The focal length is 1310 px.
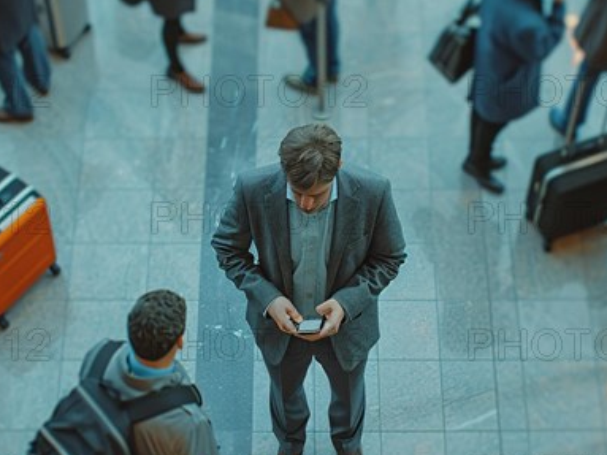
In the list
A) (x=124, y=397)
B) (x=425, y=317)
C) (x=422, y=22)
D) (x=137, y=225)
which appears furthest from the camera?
(x=422, y=22)

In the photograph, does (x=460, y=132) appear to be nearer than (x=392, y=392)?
No

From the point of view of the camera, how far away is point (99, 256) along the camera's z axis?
21.9 ft

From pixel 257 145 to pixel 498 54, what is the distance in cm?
147

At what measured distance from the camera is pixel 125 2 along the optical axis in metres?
7.27

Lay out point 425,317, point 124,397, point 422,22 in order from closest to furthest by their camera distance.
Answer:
point 124,397 → point 425,317 → point 422,22

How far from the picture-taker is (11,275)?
6428 millimetres

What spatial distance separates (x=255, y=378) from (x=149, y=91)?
9.22 feet

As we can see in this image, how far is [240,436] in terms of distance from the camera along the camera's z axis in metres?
5.41

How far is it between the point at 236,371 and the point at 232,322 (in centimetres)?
21

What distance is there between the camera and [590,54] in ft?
23.0

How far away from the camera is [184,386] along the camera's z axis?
177 inches

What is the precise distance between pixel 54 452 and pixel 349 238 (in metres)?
1.30

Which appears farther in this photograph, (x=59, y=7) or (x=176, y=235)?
(x=59, y=7)

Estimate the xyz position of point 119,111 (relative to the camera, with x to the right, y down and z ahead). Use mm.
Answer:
(-1045, -657, 7475)

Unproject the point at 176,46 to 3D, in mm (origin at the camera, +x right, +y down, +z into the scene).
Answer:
(-723, -1029, 7503)

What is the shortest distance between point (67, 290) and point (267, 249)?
2120 millimetres

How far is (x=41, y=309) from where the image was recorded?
663 cm

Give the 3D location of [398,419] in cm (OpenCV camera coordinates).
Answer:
(41, 82, 560)

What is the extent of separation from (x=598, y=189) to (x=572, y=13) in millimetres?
1803

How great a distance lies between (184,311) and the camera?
4.41m

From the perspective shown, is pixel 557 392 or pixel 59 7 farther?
pixel 59 7

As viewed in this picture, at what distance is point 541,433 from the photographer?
6197mm
